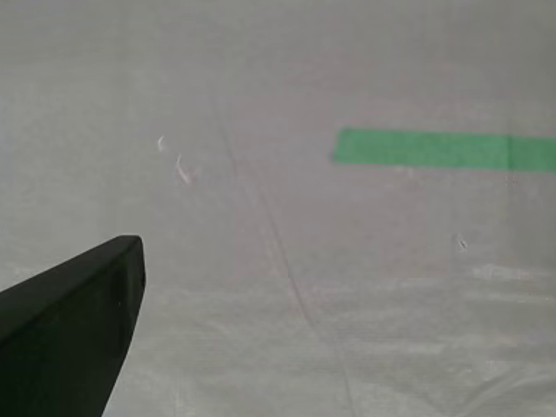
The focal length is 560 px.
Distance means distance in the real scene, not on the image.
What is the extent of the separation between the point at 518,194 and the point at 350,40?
12.2cm

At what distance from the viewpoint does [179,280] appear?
0.282 metres

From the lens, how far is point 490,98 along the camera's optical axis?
29.6 centimetres

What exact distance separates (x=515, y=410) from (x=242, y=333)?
0.477ft

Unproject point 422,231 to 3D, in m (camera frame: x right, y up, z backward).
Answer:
(0.075, -0.012, -0.290)

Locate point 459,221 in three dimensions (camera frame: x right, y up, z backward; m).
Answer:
(0.095, -0.007, -0.292)

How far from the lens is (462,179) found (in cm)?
29.3

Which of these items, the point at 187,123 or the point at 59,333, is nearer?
the point at 59,333

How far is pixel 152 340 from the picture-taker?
280 mm

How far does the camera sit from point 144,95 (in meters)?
0.285

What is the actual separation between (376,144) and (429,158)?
0.029 metres

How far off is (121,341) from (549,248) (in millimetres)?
261

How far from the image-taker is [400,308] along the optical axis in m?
0.288

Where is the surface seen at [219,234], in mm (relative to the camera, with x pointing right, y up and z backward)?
(-29, -13, -284)

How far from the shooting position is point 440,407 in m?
0.287

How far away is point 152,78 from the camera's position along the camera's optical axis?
0.937 ft

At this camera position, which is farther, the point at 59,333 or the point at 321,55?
the point at 321,55

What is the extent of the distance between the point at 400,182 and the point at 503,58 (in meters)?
0.092

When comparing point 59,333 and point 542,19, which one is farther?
point 542,19

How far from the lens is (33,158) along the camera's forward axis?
28.1 cm
